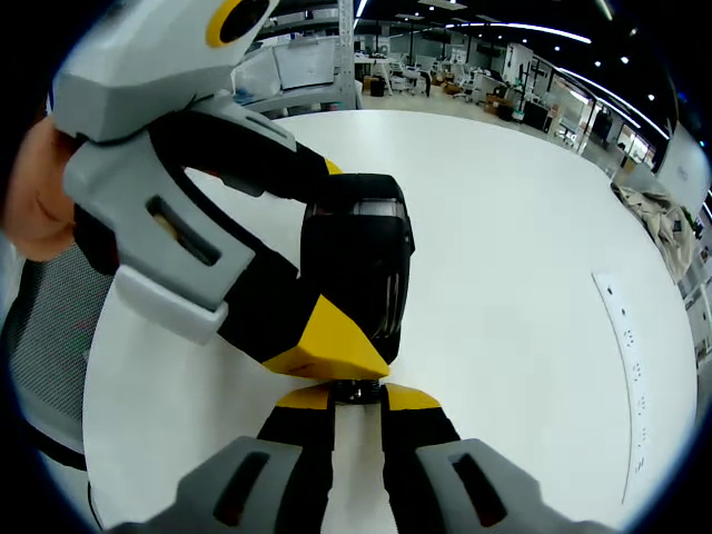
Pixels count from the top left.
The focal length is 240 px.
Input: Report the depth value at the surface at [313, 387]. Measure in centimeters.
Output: 10.0
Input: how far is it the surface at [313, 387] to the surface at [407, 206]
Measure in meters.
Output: 0.180
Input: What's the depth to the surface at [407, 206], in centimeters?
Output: 21.7
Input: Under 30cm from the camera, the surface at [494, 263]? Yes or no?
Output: yes
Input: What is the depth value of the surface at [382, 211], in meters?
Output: 0.085
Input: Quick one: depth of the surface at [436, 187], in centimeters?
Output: 23.9
